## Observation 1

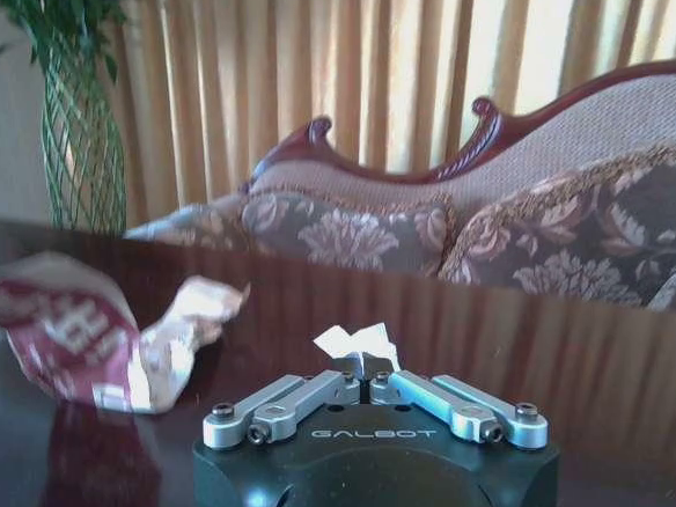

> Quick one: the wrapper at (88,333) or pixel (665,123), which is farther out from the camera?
Pixel (665,123)
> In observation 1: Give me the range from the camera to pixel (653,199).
Roughly 3.7 ft
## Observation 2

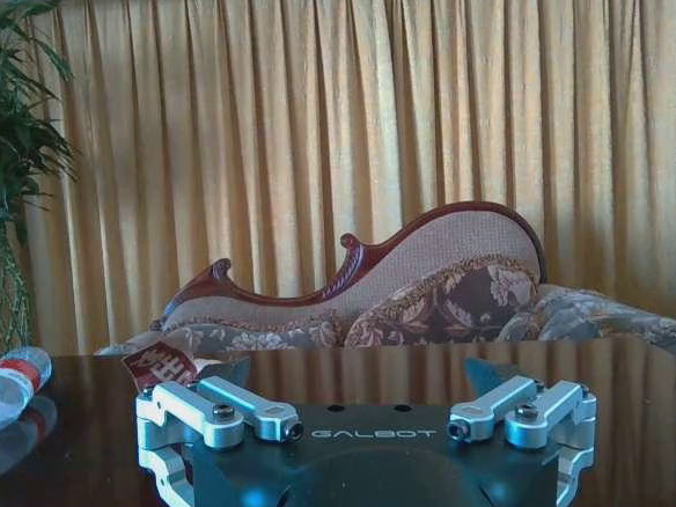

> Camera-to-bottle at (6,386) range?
Roughly 1.7 ft
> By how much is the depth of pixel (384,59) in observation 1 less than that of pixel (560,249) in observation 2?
1.3 ft
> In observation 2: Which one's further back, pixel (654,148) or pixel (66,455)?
Pixel (654,148)
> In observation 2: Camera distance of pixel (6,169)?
Roughly 6.1 ft
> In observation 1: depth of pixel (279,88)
Roughly 7.4 ft
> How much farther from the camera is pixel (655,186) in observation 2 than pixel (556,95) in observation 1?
1.9 ft
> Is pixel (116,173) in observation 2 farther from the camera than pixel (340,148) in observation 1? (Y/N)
Y
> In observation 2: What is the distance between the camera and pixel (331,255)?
Roughly 8.2 ft
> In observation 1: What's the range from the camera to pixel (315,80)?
Roughly 7.1 ft
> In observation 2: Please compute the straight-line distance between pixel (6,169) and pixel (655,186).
Roughly 10.1 ft
